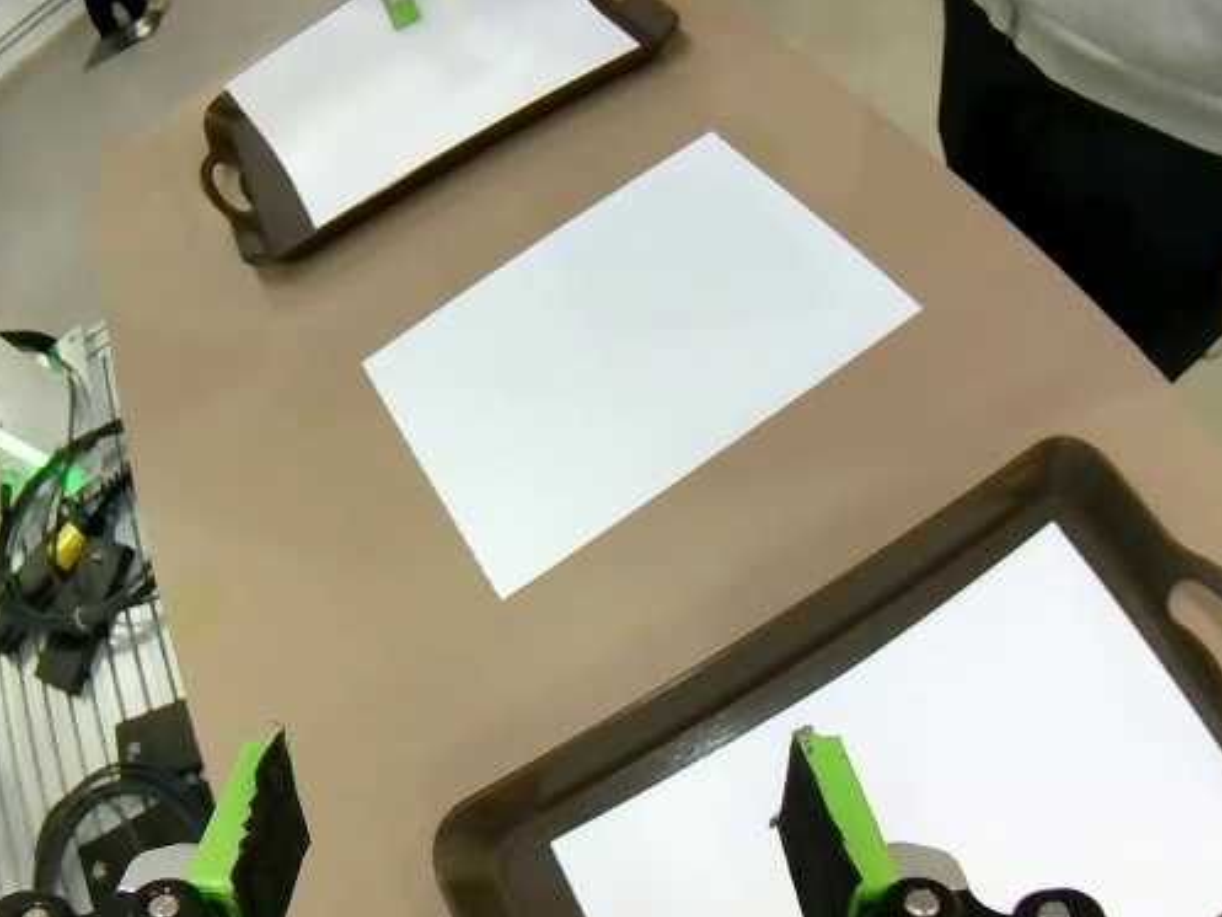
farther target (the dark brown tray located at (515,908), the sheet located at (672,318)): sheet
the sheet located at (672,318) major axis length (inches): 11.5
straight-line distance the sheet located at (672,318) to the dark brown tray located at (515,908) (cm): 34.6
